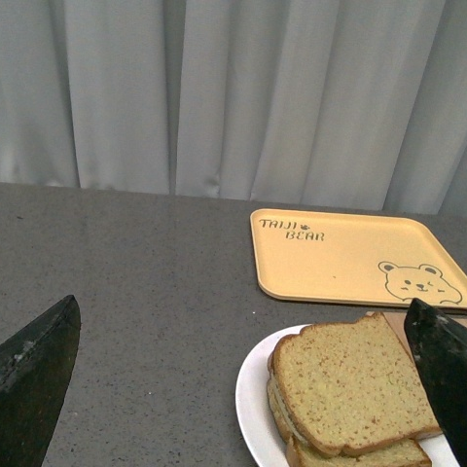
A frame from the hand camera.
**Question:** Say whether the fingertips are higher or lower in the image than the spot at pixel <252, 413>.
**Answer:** Higher.

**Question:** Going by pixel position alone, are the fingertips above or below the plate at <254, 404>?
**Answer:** Above.

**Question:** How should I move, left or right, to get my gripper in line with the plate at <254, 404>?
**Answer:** Right.

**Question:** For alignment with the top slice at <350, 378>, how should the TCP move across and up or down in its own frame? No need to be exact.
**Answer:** 12 cm right, 20 cm down.

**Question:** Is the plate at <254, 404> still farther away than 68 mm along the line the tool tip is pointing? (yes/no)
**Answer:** Yes.

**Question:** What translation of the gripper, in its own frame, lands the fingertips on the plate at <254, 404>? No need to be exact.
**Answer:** 4 cm right, 24 cm down, 15 cm forward.

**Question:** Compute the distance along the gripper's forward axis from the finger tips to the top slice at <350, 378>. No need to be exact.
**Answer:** 15 cm.

